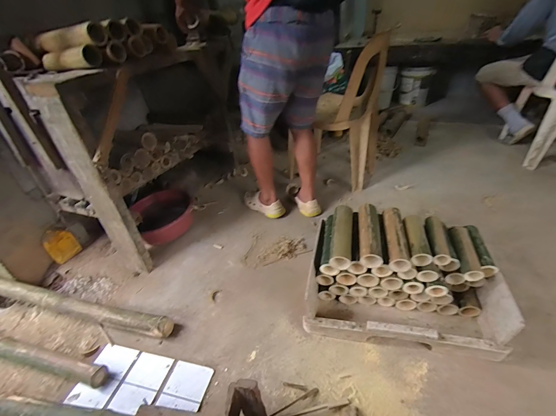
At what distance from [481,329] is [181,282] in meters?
1.118

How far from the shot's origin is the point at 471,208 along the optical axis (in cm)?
139.9

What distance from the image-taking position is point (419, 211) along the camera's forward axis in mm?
1411

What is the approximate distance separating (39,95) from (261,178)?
0.860 metres

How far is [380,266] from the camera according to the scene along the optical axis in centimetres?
91.4

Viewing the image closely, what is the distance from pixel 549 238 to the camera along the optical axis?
4.044 feet

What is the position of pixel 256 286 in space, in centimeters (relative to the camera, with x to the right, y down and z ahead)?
(-9.0, 31.9, 116.7)

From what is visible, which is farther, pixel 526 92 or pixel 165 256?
pixel 526 92

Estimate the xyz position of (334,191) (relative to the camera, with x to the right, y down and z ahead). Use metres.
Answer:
(0.323, -0.092, 1.640)

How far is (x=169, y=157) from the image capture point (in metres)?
1.439

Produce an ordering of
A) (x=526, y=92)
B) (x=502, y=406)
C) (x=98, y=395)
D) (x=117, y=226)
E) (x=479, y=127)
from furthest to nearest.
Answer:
(x=479, y=127), (x=526, y=92), (x=117, y=226), (x=98, y=395), (x=502, y=406)

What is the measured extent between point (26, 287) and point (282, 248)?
44.63 inches

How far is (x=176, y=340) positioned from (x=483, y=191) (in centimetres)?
160.0

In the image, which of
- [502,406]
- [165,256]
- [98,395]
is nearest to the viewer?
[502,406]

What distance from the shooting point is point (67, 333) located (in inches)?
46.33

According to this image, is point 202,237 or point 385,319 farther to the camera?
point 202,237

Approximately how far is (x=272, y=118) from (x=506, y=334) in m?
1.053

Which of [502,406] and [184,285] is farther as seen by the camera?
[184,285]

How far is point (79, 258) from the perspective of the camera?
1458 millimetres

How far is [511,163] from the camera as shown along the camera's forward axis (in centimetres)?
167.2

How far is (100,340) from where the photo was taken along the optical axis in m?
1.084

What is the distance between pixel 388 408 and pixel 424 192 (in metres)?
1.067

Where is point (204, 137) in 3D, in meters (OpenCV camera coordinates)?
(-0.423, -0.405, 1.646)
